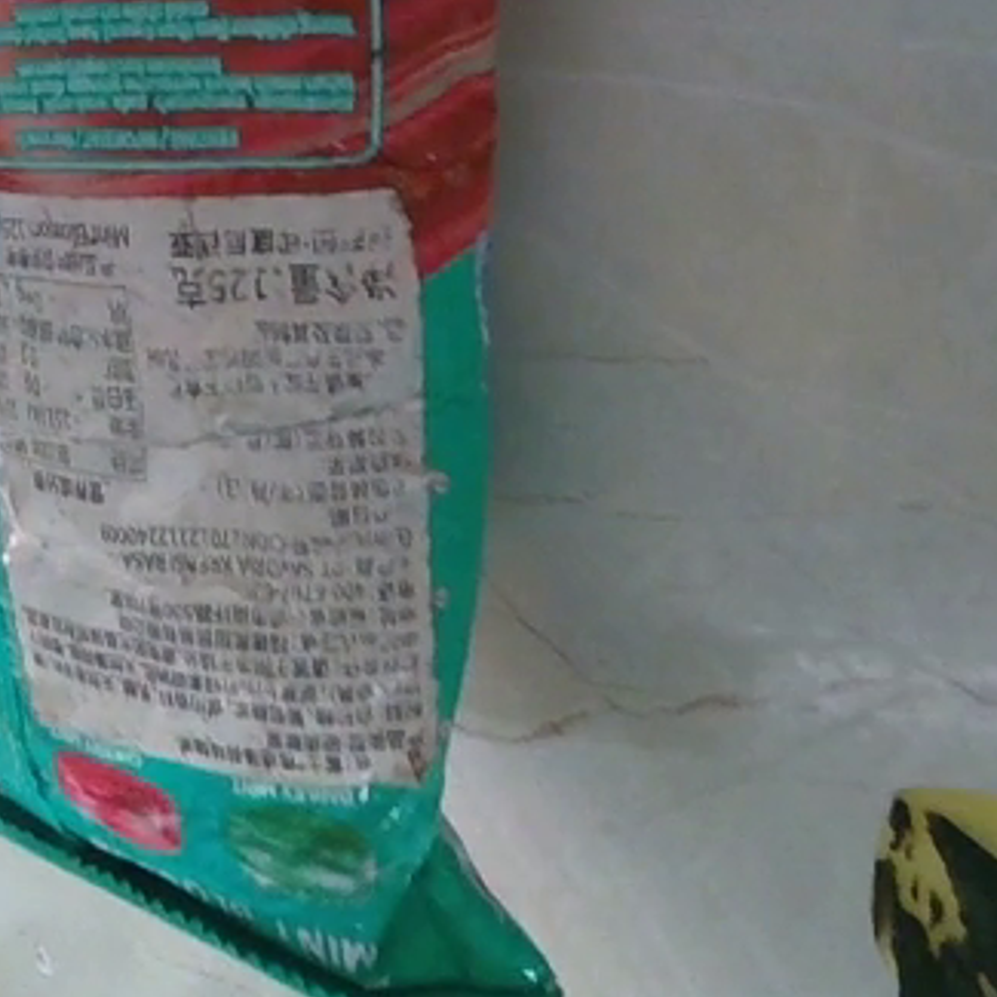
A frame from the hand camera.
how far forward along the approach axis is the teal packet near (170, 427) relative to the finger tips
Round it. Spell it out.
One inch.
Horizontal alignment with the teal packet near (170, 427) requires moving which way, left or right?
Left.
